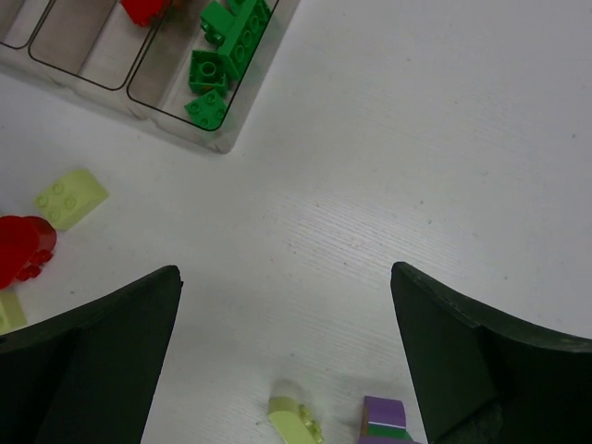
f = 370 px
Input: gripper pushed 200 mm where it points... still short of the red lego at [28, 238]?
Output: No.
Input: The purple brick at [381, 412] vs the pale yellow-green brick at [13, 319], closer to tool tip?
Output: Between the purple brick at [381, 412] and the pale yellow-green brick at [13, 319], the end effector is closest to the purple brick.
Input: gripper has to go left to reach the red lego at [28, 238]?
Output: Yes.
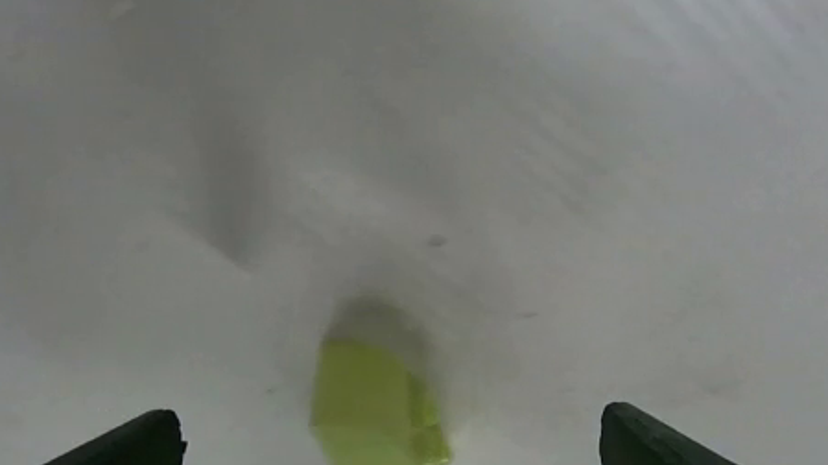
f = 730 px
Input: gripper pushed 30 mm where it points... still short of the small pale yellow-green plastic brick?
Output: No.
